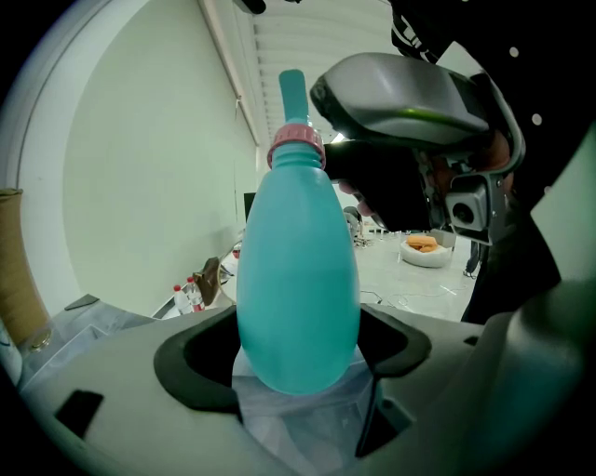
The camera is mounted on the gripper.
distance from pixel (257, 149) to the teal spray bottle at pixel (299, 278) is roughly 392.3cm
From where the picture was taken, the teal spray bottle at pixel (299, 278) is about 6.1cm away.
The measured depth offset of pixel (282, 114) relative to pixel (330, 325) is 229.6cm.
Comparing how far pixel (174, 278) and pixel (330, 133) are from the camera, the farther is pixel (330, 133).
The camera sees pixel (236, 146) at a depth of 165.7cm.
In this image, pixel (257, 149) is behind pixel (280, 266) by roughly 305.5cm.
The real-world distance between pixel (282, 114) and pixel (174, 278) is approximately 328.1cm.
